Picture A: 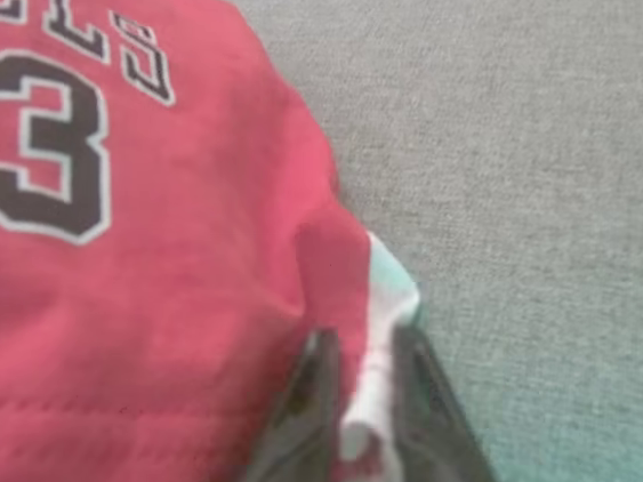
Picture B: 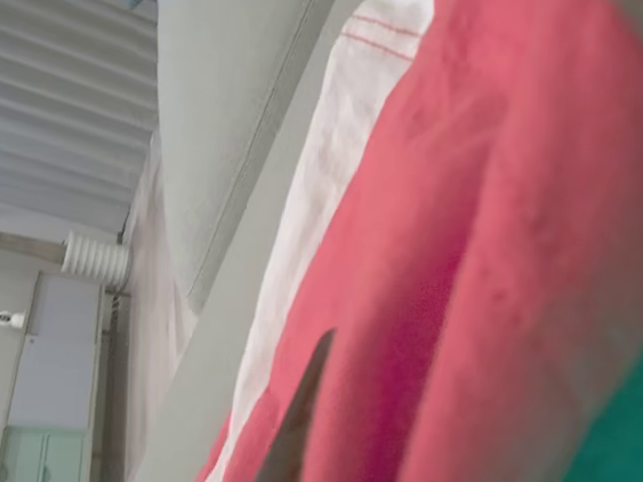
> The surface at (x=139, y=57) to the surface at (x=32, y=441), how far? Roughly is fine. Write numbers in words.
two thousand three hundred seventy-four millimetres
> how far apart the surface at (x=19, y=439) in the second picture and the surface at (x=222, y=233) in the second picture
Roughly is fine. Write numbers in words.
two thousand two hundred twenty-six millimetres
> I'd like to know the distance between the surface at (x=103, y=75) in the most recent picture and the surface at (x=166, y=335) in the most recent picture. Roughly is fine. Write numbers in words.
two thousand one hundred thirty millimetres
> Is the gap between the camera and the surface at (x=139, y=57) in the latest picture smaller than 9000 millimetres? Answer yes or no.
yes
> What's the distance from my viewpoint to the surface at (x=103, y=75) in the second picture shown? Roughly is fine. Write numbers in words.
three thousand six hundred eighty-five millimetres
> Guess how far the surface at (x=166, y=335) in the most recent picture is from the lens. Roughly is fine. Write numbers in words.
two thousand two hundred forty-five millimetres
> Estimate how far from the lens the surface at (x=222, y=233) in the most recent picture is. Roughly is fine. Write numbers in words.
five hundred seventy-nine millimetres
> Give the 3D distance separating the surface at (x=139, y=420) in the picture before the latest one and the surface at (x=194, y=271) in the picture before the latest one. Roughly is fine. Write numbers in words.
twenty-five millimetres
